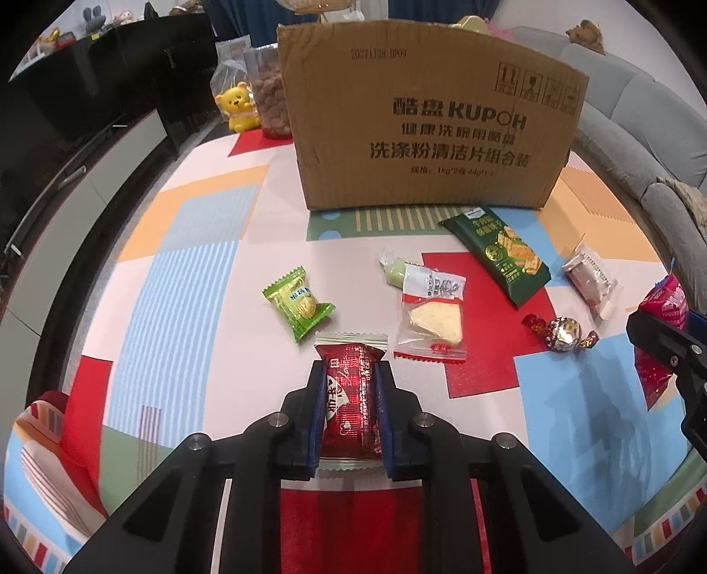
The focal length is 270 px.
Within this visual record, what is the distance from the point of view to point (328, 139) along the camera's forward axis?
0.524 ft

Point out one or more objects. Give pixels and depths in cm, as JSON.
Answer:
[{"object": "red packet", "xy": [349, 398], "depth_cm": 10.4}]

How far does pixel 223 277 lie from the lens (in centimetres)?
19.4

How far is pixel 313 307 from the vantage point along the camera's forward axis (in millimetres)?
159

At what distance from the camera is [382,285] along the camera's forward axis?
0.181m

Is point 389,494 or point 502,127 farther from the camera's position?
point 502,127

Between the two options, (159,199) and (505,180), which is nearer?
(505,180)

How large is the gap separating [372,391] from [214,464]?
6.8 cm

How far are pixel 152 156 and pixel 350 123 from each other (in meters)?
1.568

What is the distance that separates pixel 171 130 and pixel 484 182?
1.794 m

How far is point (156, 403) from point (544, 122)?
1.147 ft

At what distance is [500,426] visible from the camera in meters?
0.125

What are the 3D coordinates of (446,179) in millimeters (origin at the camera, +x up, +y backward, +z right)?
(96, -190, 75)

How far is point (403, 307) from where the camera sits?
16.0cm

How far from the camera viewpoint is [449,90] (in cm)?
12.7

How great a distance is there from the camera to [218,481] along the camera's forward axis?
6.0 centimetres

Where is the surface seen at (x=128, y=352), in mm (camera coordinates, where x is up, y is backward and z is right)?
(-42, -162, -179)
